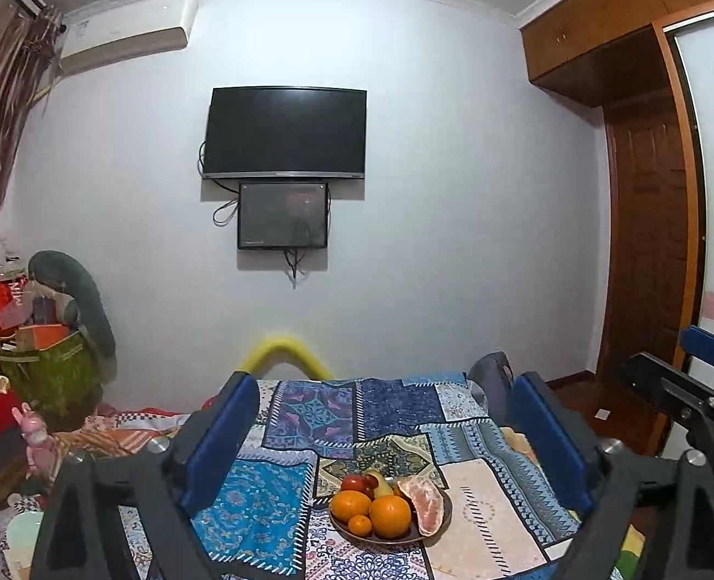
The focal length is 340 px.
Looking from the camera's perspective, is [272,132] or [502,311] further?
[502,311]

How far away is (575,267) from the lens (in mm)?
1847

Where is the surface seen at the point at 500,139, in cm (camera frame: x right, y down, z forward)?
(78.0, -83.7, 160.9)

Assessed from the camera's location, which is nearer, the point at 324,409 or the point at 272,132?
the point at 324,409

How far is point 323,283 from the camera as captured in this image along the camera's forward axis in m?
1.533

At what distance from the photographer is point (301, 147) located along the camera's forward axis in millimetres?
1356

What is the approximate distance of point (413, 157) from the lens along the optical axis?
1530 mm

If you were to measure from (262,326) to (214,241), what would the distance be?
44.2 cm

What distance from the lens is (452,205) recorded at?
1.603m

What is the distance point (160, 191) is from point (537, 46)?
88.34 inches

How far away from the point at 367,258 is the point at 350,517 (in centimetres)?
124.4

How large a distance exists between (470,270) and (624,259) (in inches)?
44.84

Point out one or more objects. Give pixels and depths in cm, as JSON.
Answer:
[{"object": "plate", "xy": [443, 516], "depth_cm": 41.1}, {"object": "patchwork cloth", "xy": [254, 509], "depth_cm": 42.6}, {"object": "fruit", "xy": [380, 509], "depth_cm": 39.4}]

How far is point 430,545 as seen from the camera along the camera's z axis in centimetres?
37.2

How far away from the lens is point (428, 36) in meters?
1.435

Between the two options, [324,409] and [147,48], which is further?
[147,48]

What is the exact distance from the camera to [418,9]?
1.393 m

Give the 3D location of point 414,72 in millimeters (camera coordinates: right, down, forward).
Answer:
(277, -1123, 1460)
